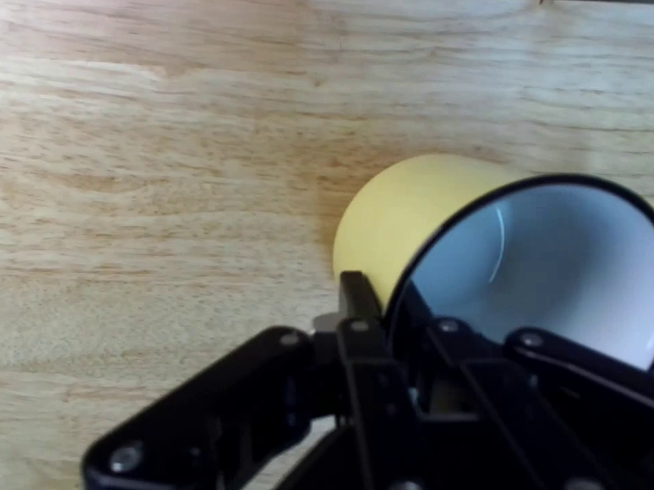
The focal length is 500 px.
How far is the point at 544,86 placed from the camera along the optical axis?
0.750 feet

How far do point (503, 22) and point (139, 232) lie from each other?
0.616 ft

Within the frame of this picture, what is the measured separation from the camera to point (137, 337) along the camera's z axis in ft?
0.798

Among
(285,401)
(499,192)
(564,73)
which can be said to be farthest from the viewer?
(564,73)

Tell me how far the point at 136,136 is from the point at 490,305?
0.588ft

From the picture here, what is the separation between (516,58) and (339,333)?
16.4 cm

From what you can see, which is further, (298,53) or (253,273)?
(253,273)

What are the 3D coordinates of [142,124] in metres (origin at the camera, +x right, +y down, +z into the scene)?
(-0.084, -0.055, 0.221)

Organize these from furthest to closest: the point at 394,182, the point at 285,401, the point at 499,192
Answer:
1. the point at 394,182
2. the point at 499,192
3. the point at 285,401

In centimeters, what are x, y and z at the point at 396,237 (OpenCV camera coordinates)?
(2.2, -0.2, 16.1)

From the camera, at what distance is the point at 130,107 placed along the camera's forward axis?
0.219 metres

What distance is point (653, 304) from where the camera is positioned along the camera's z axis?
168 mm

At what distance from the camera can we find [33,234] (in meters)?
0.229

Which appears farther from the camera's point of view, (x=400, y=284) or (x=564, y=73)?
(x=564, y=73)

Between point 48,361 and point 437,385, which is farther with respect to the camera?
point 48,361

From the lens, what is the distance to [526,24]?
223 millimetres

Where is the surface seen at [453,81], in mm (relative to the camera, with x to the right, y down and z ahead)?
(55, -72, 226)

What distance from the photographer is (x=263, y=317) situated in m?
0.245

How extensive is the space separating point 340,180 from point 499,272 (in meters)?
0.085

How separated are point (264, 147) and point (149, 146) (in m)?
0.053

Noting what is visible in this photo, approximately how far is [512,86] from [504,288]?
90 mm

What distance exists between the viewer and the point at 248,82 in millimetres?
220

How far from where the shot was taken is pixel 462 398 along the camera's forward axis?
0.341 feet
